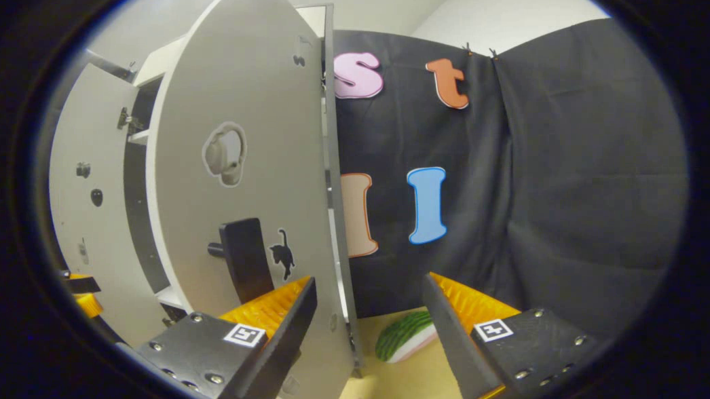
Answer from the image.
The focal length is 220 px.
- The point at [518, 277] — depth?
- 72.1 centimetres.
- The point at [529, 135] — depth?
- 67.0 centimetres.
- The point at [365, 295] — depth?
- 77.1 centimetres.
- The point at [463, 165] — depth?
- 76.5 centimetres.
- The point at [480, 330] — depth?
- 6.6 centimetres.
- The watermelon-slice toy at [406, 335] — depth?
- 50.8 centimetres.
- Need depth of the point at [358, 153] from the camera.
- 68.9 centimetres.
